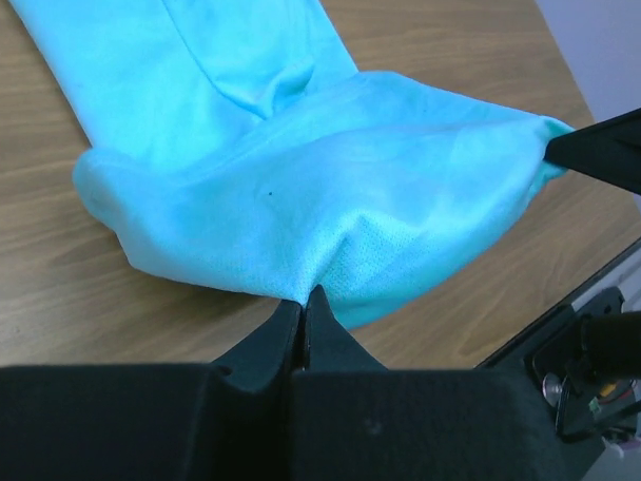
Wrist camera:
(1) Between the hem at [302, 285] and the lifted cloth at [333, 185], how far is it in mm? No need to be exact.
Solution: 51
(2) What's the z-distance of the lifted cloth at [333, 185] from the camera in mm? No need to be exact.
Solution: 164
(3) Judging from the image, how far is pixel [355, 351] from pixel [444, 59] in mm? No need to be exact.
Solution: 439
(4) Q: distance between pixel [62, 129] and pixel [382, 261] in mm? No need to be exact.
Solution: 205
